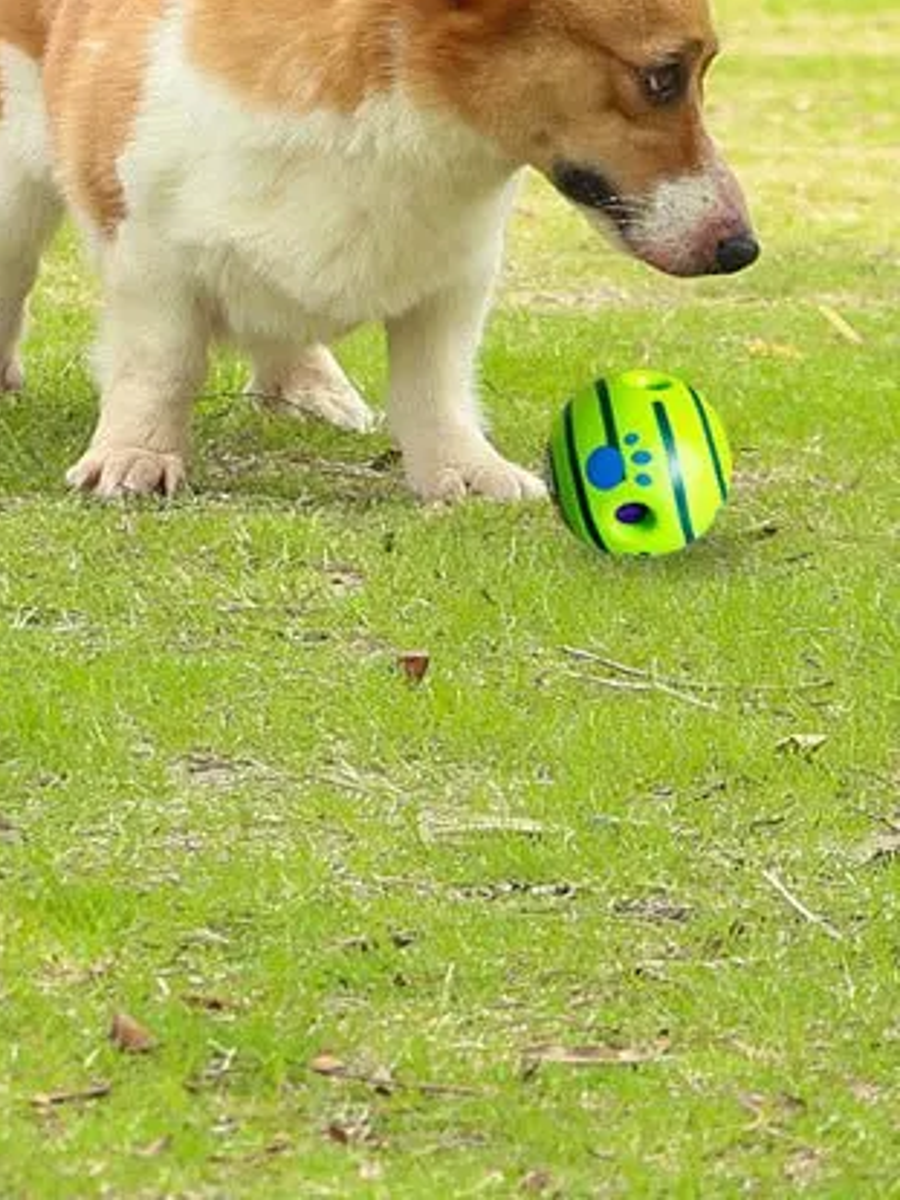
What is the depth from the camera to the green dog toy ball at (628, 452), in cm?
1069.5
